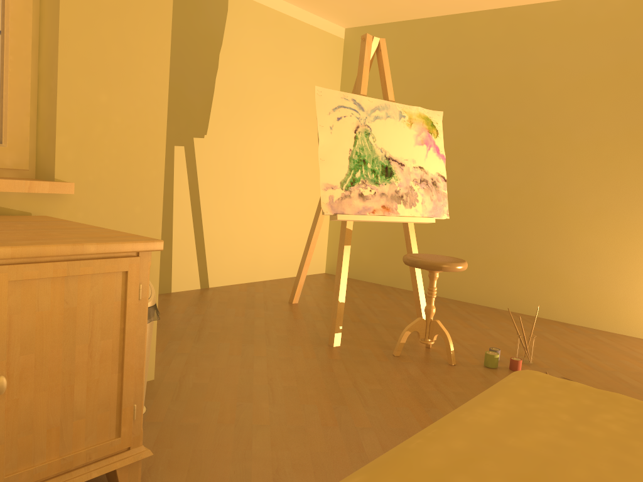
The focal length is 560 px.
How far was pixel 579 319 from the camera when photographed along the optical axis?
416cm

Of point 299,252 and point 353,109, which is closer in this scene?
point 353,109

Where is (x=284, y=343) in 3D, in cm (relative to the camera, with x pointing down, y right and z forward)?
(57, -21, 311)

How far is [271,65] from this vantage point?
15.3ft

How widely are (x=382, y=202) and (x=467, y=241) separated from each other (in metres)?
1.62

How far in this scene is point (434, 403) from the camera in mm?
2413

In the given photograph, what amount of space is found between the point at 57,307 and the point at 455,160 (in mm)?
3913

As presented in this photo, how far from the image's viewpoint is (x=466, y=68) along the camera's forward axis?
15.2 ft

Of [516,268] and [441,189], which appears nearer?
[441,189]

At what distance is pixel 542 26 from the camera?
4245mm

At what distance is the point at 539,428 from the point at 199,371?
1731 millimetres

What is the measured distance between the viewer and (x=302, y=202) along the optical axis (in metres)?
5.21

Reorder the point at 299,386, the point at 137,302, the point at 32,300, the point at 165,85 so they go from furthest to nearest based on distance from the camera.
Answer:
the point at 299,386, the point at 165,85, the point at 137,302, the point at 32,300

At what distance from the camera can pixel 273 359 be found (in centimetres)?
282

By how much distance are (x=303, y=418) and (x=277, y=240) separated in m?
2.96

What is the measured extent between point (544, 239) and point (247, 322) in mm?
2387

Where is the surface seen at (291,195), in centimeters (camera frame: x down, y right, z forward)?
(-42, -28, 508)

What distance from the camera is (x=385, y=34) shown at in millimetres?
5108

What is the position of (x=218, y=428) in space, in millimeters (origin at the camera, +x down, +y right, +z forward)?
(677, -371, 2011)

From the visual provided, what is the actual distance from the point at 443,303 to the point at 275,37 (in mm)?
2615

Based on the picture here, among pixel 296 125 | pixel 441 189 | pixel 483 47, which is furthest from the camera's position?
pixel 296 125

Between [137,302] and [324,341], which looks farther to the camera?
[324,341]

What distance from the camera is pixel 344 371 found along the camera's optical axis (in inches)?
107
